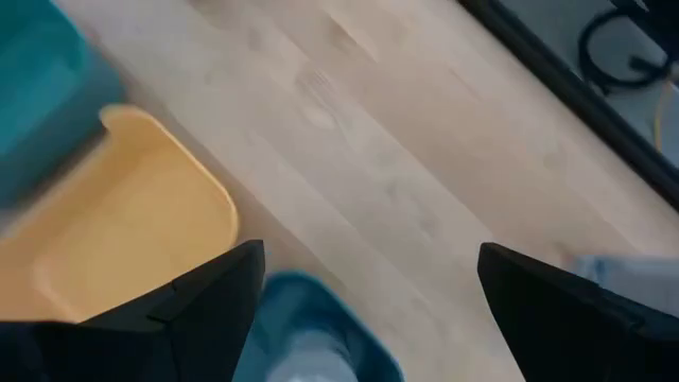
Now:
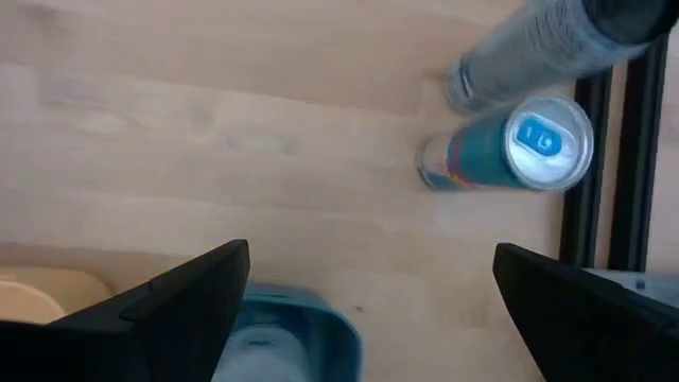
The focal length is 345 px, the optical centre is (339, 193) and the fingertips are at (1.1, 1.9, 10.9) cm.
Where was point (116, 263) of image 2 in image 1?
[257, 212]
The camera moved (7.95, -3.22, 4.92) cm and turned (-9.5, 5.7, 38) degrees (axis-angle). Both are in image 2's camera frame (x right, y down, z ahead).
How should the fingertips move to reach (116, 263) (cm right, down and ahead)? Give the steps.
Same point in image 1: (257, 212)
Lens distortion: small
Corrected for the turn = (257, 212) rotated by (9.5, -5.7, -38) degrees = (235, 217)
Disparity in x = 235 - 116 = 119 px
Pixels from centre = 235 - 339 = -104 px
Depth = (focal length * move right - pixels from centre * move ahead) / disparity = (345 * 7.95 - (-104) * 4.92) / 119 = (2742.75 - (-511.68)) / 119 = 3254.43 / 119 = 27.3 cm
Right of the camera ~ -17.9 cm
Down from the camera ~ 5.6 cm
Offset = (right, down, depth) - fingertips = (-17.9, 5.6, 27.3) - (1.1, 1.9, 10.9) = (-19.0, 3.7, 16.4) cm
Is that point where the fingertips would close? no
